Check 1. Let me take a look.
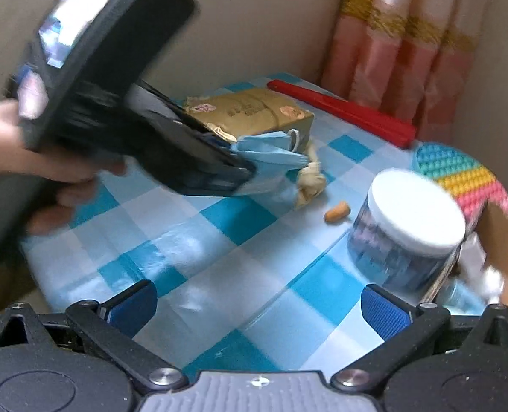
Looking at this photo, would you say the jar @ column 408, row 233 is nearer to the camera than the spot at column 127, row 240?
yes
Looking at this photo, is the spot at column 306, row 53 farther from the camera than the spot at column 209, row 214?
yes
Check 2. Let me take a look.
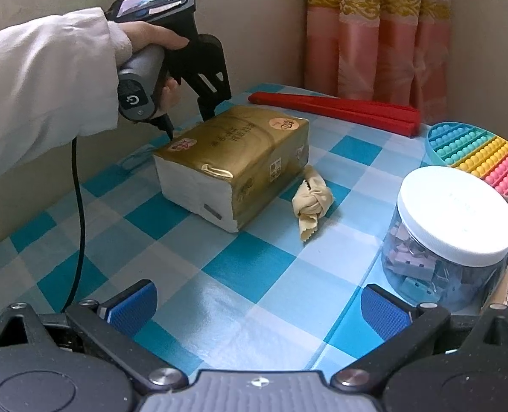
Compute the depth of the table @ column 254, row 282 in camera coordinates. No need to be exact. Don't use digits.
two hundred forty-two millimetres
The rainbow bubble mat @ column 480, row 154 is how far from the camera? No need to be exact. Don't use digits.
three hundred sixty-four millimetres
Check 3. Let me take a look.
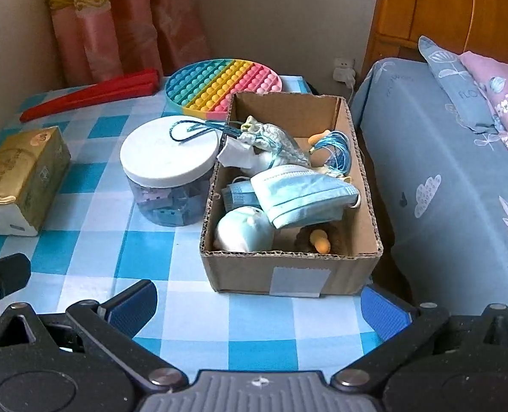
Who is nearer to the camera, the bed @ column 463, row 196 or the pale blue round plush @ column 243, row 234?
the pale blue round plush
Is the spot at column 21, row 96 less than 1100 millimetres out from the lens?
yes
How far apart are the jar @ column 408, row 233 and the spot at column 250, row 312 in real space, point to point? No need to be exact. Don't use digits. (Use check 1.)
one hundred thirty-seven millimetres
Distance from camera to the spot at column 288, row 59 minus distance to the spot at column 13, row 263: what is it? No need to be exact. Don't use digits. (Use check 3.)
one thousand fifty-seven millimetres
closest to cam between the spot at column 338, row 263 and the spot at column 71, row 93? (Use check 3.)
the spot at column 338, row 263
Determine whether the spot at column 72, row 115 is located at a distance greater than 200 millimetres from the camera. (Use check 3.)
yes
